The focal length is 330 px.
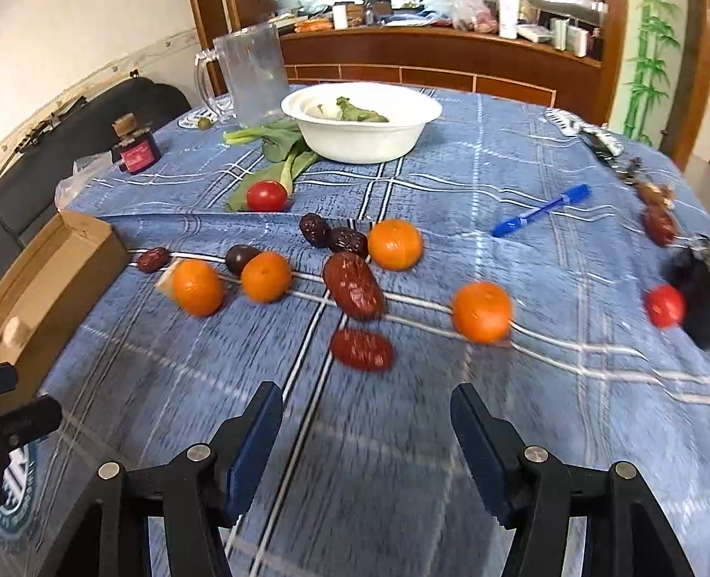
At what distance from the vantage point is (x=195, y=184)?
1.027 feet

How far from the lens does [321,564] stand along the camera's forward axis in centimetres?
10.3

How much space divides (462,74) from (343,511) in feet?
2.87

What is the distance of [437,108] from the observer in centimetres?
27.3

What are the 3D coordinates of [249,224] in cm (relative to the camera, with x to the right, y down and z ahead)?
(-8.4, -5.1, 25.0)

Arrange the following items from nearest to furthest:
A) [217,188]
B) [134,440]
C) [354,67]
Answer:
[134,440] → [217,188] → [354,67]

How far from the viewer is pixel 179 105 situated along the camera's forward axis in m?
1.10

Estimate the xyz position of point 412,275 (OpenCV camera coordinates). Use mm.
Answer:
(35, -8, 201)

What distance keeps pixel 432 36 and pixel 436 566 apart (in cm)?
91.4

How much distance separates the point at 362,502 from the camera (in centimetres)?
12.1

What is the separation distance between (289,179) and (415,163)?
4.60 inches

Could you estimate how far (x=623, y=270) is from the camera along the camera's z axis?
17.8 centimetres

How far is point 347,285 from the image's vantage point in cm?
17.8

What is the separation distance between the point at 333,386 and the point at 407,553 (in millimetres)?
89

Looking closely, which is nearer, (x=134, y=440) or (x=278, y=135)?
(x=134, y=440)

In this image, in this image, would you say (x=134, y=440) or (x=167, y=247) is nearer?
(x=134, y=440)

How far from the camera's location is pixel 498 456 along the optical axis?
70mm

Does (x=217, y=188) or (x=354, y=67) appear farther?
(x=354, y=67)

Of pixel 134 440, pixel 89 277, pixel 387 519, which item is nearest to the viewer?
pixel 387 519

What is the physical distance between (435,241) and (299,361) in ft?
0.39

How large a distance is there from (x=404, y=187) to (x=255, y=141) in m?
0.21

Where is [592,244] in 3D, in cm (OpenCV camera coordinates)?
(18.4, -3.6, 20.5)

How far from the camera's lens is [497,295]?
15.8 centimetres
